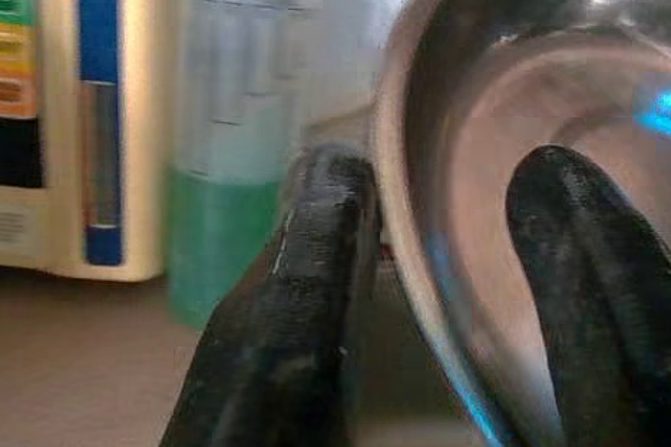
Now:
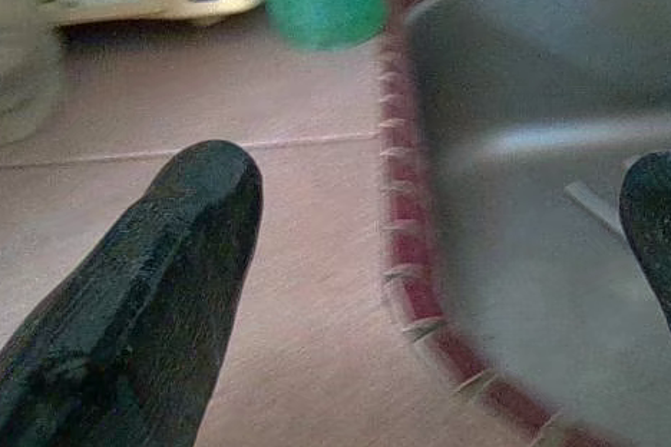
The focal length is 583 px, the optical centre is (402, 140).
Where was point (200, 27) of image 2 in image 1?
[86, 280]
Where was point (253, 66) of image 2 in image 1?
[129, 344]
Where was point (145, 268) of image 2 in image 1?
on the gripper
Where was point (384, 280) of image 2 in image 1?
out of view
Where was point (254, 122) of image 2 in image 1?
[108, 426]
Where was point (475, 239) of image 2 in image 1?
out of view
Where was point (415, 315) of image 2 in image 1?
out of view
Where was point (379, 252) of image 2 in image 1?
out of view
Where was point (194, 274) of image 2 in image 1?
on the gripper
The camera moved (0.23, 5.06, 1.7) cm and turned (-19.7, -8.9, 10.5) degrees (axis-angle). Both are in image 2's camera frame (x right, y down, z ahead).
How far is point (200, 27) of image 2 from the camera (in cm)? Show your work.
Same point in image 1: (86, 280)
Lens distortion: small
With the camera's turn undone = (86, 280) rotated by (19.7, 8.9, -10.5) degrees = (213, 117)
Disparity in y = 117 − 27 = 90 px
Pixels from centre = 117 − 140 = -23 px
Depth = (focal length × move down − pixels from centre × move ahead) / disparity = (583 × 5.06 − (-23) × 1.7) / 90 = (2949.98 − (-39.1)) / 90 = 2989.08 / 90 = 33.2 cm
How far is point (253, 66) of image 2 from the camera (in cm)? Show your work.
Same point in image 1: (129, 344)
Lens distortion: small
With the camera's turn undone = (129, 344) rotated by (19.7, 8.9, -10.5) degrees = (266, 164)
Disparity in y = 164 − 66 = 98 px
Pixels from centre = 164 − 140 = 24 px
Depth = (focal length × move down − pixels from centre × move ahead) / disparity = (583 × 5.06 − 24 × 1.7) / 98 = (2949.98 − 40.8) / 98 = 2909.18 / 98 = 29.7 cm
